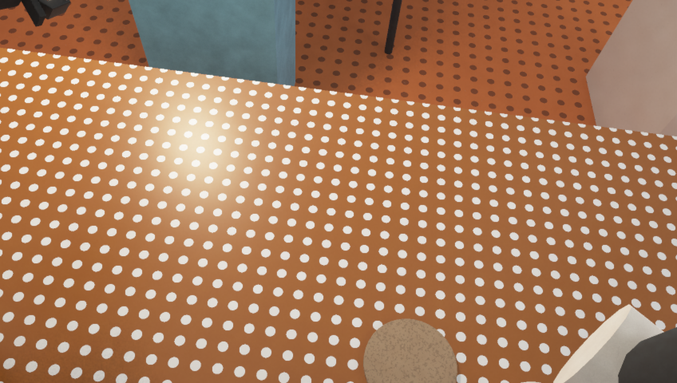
In this image, the depth of point column 259, row 134 is roughly 680 millimeters.
Of point column 329, row 21 and point column 395, row 327, the lower depth value goes to point column 395, row 327.
The estimated depth of point column 393, row 360 from the camera is 522 millimeters.
As the crow flies, point column 425, row 360 to point column 417, row 163 is 252 millimeters.
From the lens, point column 425, row 360 is about 524 millimeters away.
The 3D distance between point column 329, row 21 and point column 393, row 360 comes to 1590 millimeters.
